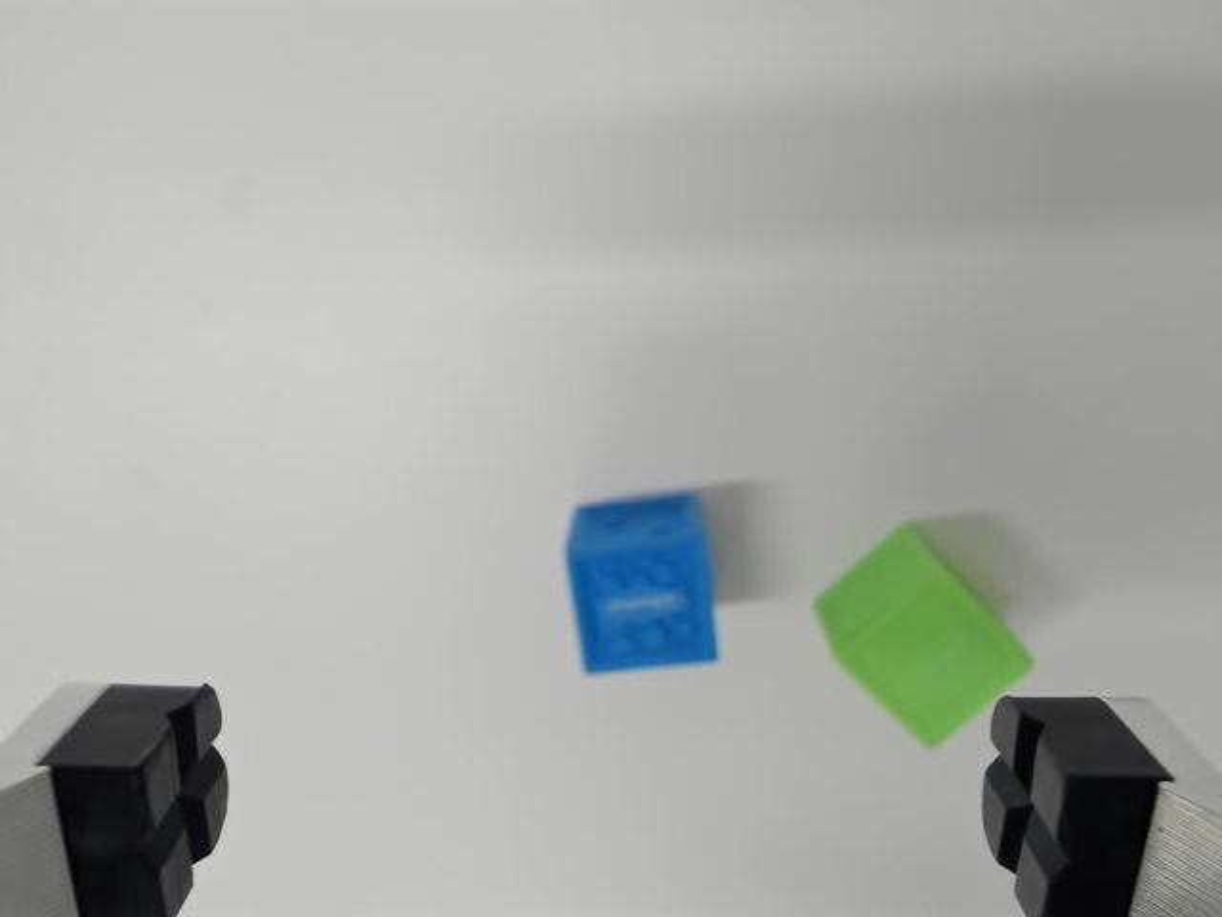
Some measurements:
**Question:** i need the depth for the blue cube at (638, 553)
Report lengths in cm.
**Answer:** 36.5

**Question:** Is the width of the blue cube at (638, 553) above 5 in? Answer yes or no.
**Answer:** no

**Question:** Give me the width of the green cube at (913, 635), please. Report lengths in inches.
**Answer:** 2.8

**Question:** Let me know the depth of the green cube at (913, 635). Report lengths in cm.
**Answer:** 37.0

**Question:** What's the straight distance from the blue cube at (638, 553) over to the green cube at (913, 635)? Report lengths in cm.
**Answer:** 11.0

